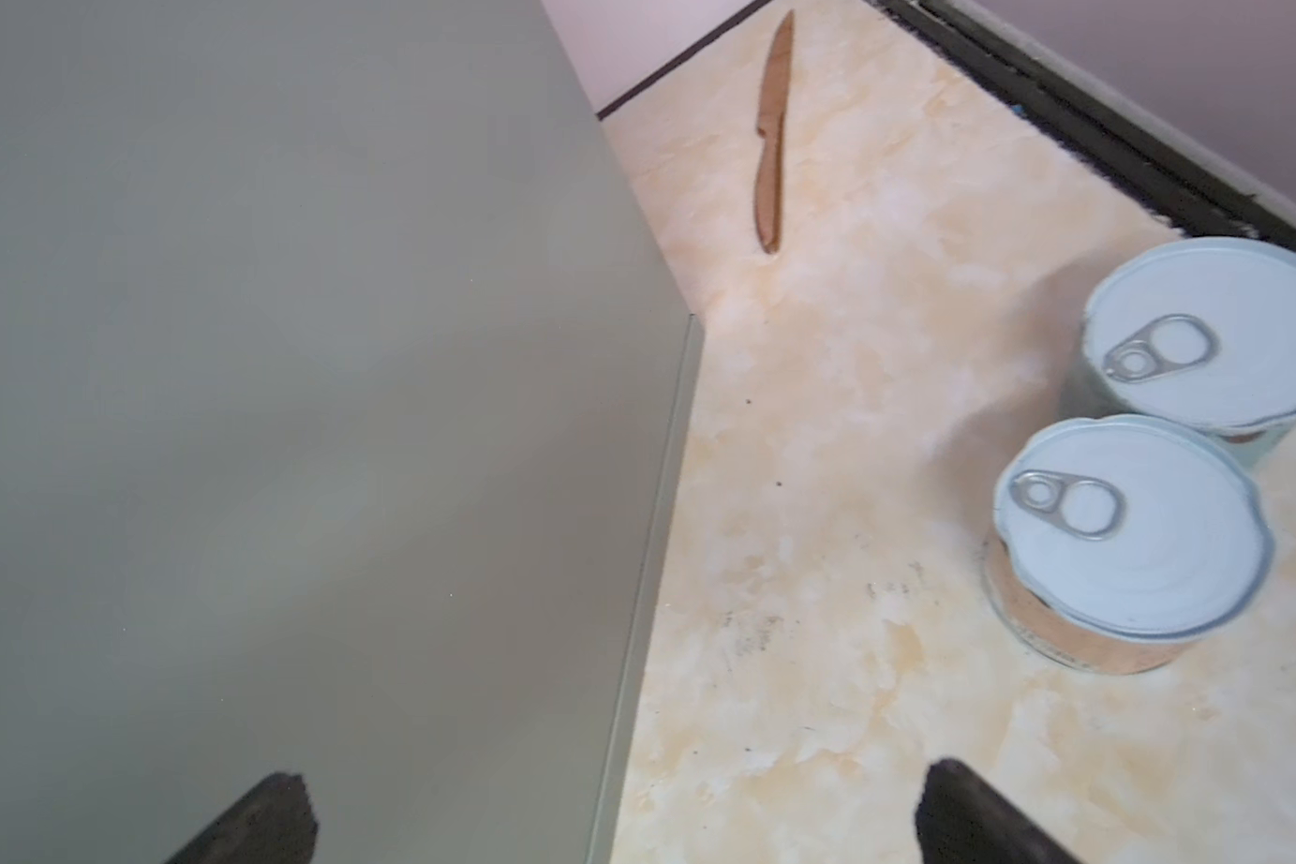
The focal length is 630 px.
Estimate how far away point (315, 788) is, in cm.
15.1
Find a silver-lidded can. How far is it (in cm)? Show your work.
Position in the image: (1221, 333)
Opposite edges: (1195, 430), (1248, 240)
Apparent span = √((1248 - 1195)² + (430 - 240)²) = 197 px
Physical span ≈ 7.3 cm
Distance = focal length · physical span / apparent span = 630 · 7.3 / 197 = 23.3 cm
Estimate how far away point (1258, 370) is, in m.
0.21
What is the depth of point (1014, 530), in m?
0.23
